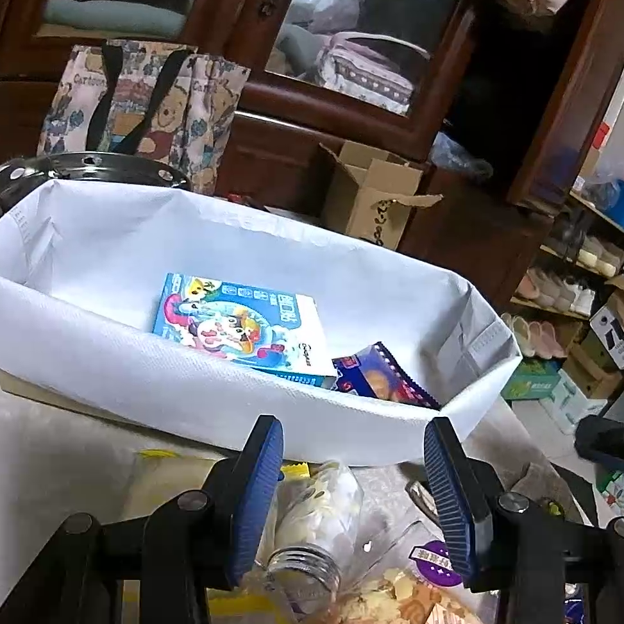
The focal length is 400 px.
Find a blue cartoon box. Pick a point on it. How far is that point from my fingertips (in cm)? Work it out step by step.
Where the fingertips would meet: pixel (352, 429), depth ≈ 13.1 cm
Blue cartoon box: pixel (238, 325), depth ≈ 23.1 cm
Forward = object depth - fingertip depth = 23.1 - 13.1 = 10.0 cm
Right of the fingertips ≈ -6.8 cm
Down from the fingertips ≈ -3.5 cm
Total distance = √(forward² + right² + down²) = √(10.0² + (-6.8)² + (-3.5)²) = 12.6 cm
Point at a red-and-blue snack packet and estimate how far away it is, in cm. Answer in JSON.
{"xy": [386, 376], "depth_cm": 30.2}
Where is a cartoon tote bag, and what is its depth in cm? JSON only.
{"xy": [142, 101], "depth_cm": 37.4}
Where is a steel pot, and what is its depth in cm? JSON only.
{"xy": [91, 168], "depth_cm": 35.7}
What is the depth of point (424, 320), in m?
0.35
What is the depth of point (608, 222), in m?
1.13
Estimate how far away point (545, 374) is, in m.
1.41
